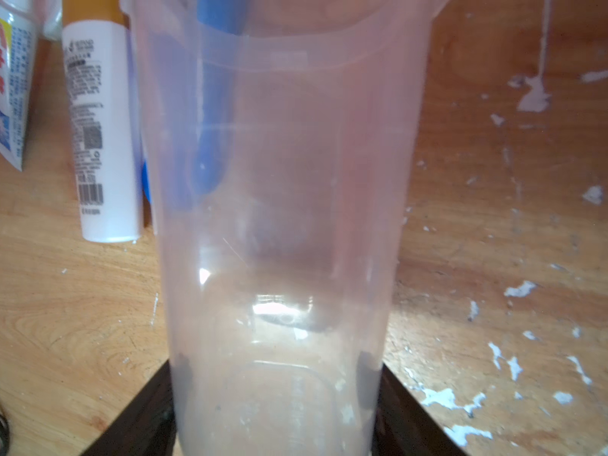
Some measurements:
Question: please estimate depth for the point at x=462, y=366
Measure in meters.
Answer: Approximately 0.135 m.

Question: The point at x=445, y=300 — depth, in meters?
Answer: Approximately 0.132 m.

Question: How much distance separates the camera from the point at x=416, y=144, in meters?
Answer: I'd estimate 0.123 m.

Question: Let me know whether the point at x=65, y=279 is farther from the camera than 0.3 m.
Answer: No

